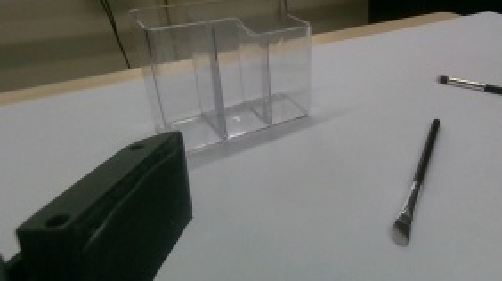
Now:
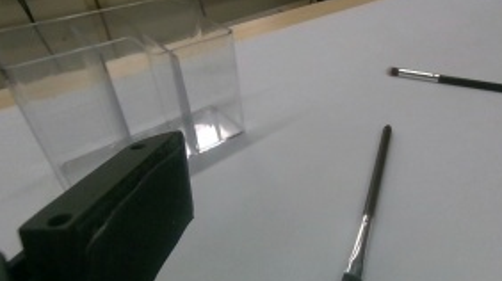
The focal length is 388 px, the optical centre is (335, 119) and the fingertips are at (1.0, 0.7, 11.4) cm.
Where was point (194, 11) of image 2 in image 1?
[280, 9]
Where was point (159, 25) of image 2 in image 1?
[250, 18]
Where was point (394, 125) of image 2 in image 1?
[442, 120]
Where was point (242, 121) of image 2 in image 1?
[308, 107]
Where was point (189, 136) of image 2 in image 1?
[265, 113]
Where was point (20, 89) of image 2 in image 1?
[155, 51]
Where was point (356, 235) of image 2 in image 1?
[406, 195]
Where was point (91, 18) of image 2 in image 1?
[201, 7]
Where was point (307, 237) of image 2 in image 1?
[363, 194]
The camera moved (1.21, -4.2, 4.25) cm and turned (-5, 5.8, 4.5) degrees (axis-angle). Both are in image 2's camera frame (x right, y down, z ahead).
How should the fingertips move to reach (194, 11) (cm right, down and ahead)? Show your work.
Same point in image 1: (280, 9)
Lens distortion: small
With the camera's turn undone = (280, 9) rotated by (5, -5.8, -4.5) degrees = (227, -25)
Parallax in y = -25 − 11 = -36 px
Pixels from centre = -25 − 119 = -144 px
Depth = (focal length × move down − pixels from centre × move ahead) / parallax = (388 × (-4.2) − (-144) × 4.25) / (-36) = (-1629.6 − (-612)) / (-36) = -1017.6 / (-36) = 28.3 cm
Right of the camera = (x − centre x) × depth / focal length = (194 − 335) × 28.3 / 388 = -10.3 cm
Down from the camera = (y − centre y) × depth / focal length = (11 − 119) × 28.3 / 388 = -7.9 cm
Offset = (right, down, depth) − fingertips = (-10.3, -7.9, 28.3) − (1.0, 0.7, 11.4) = (-11.3, -8.6, 16.9) cm
Between the fingers? no
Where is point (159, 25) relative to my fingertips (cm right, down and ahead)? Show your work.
Same point in image 1: (250, 18)
Lens distortion: small
With the camera's turn undone = (250, 18) rotated by (5, -5.8, -4.5) degrees = (195, -14)
Parallax in y = -14 − 25 = -39 px
Pixels from centre = -14 − 119 = -133 px
Depth = (focal length × move down − pixels from centre × move ahead) / parallax = (388 × (-4.2) − (-133) × 4.25) / (-39) = (-1629.6 − (-565.25)) / (-39) = -1064.35 / (-39) = 27.3 cm
Right of the camera ≈ -12.5 cm
Down from the camera ≈ -6.6 cm
Offset = (right, down, depth) − fingertips = (-12.5, -6.6, 27.3) − (1.0, 0.7, 11.4) = (-13.5, -7.3, 15.9) cm
Between the fingers? no
